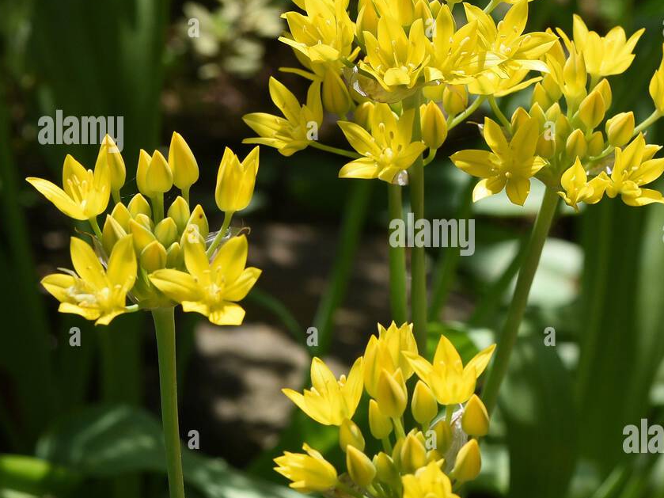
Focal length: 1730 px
1. Let's figure out how wide the yellow flower at (210, 281) is.
roughly 2.3 cm
2. What distance separates the yellow flower at (210, 281) from the yellow allium blossom at (153, 239)?
Best guess: 1.7 cm.
